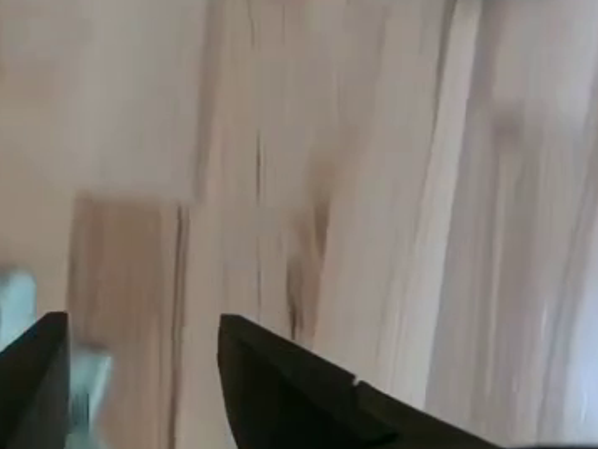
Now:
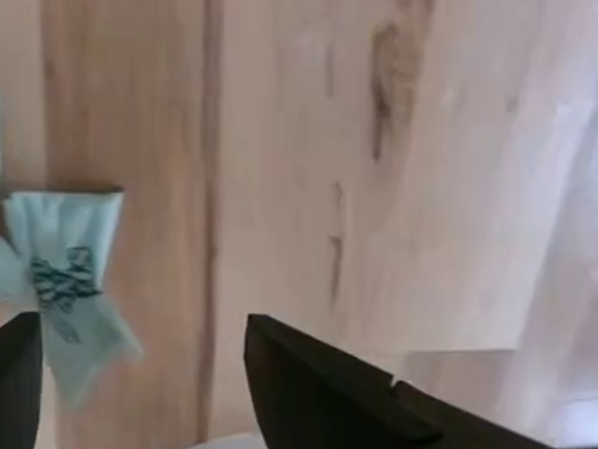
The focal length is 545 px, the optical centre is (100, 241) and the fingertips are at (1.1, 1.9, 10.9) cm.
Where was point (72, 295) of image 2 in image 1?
[72, 424]
